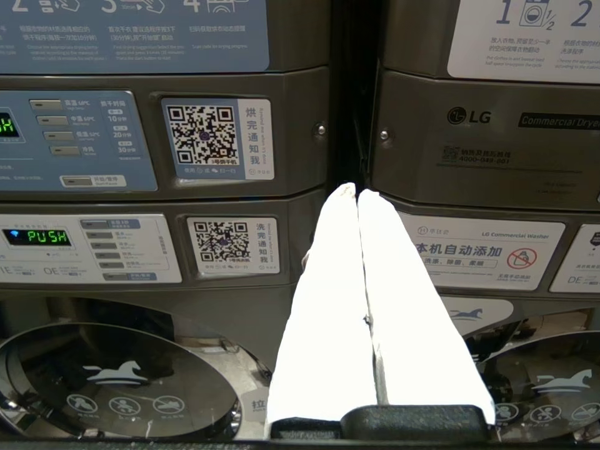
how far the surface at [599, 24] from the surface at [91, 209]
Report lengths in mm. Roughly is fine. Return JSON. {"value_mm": 506}
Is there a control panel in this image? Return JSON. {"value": true}
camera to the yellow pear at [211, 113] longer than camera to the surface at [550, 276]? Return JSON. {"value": null}
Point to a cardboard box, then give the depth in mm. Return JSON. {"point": null, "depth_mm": null}
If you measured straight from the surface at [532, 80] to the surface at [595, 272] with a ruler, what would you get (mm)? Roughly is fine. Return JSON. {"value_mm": 272}
